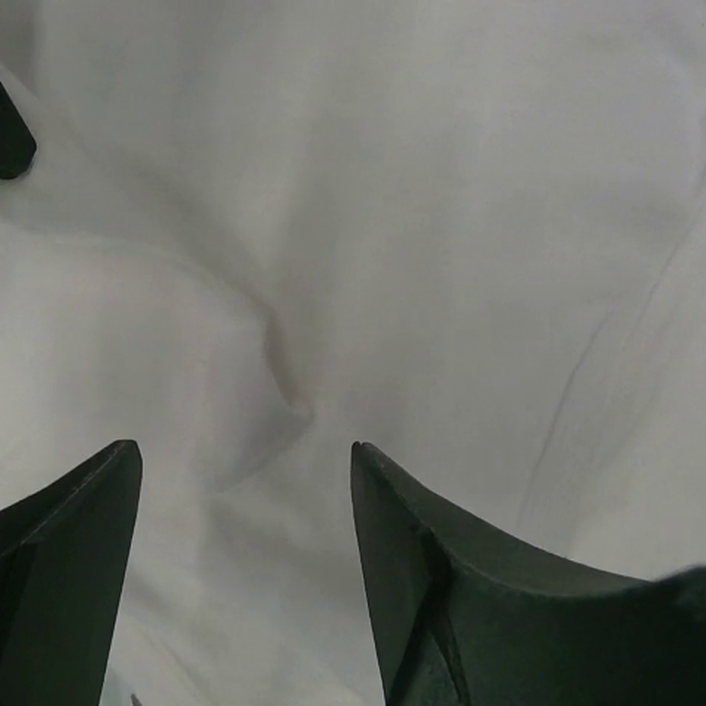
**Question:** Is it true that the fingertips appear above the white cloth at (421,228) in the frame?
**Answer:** no

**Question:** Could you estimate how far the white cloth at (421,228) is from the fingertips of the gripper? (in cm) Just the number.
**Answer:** 8.4

